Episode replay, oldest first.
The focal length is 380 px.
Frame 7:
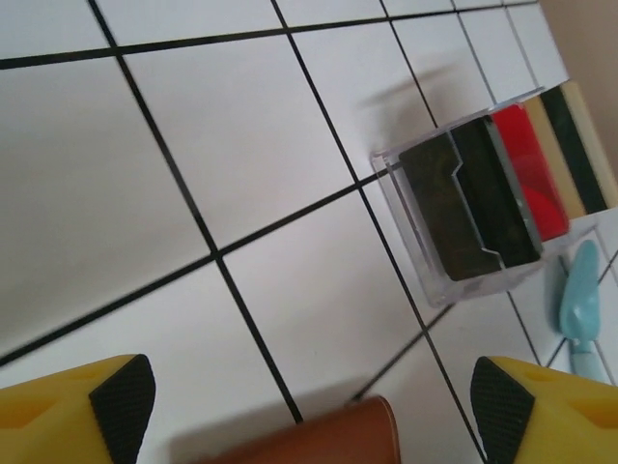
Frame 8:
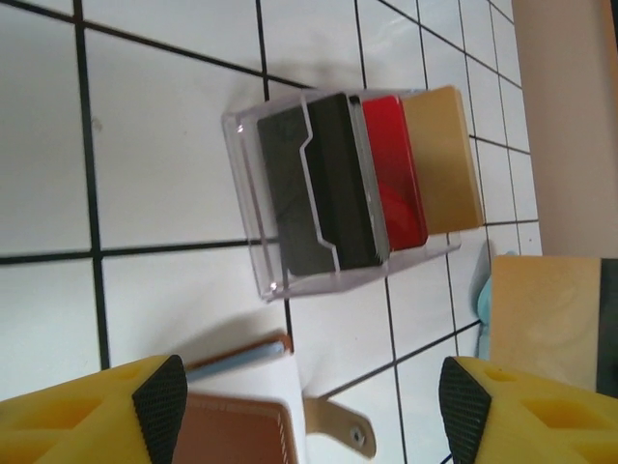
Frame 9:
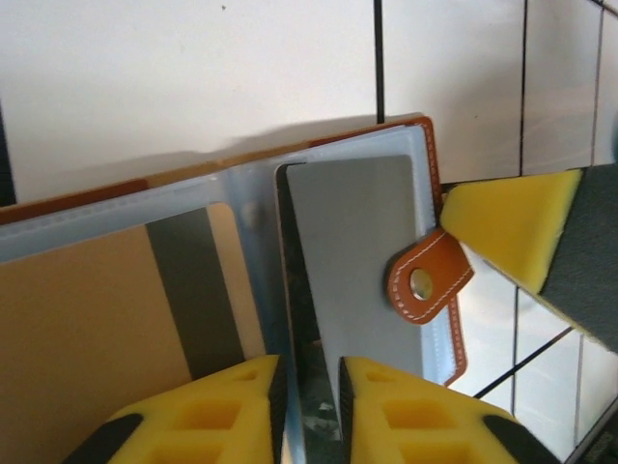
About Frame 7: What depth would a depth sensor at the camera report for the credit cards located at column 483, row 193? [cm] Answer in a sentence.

I'd say 21.9cm.

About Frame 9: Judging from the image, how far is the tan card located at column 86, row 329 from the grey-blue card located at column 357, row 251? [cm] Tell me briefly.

Around 6.9cm, point to point.

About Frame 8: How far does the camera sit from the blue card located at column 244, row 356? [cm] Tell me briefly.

Depth: 19.4cm.

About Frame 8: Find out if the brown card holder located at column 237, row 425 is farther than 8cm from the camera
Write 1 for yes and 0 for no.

1

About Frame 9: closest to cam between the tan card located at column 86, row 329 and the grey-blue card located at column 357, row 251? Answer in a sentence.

Pretty sure it's the tan card.

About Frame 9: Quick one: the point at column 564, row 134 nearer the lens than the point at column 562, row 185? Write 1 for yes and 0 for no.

0

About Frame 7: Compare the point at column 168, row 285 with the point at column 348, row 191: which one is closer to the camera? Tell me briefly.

The point at column 168, row 285.

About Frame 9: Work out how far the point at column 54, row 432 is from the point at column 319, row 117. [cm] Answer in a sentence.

I'd say 9.3cm.

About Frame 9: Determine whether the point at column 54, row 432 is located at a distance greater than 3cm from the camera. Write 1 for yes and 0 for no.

1

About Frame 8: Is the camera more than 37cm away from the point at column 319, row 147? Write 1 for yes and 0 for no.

0

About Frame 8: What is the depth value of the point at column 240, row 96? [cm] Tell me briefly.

About 21.7cm.

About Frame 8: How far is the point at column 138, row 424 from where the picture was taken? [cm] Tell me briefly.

7.1cm, roughly.

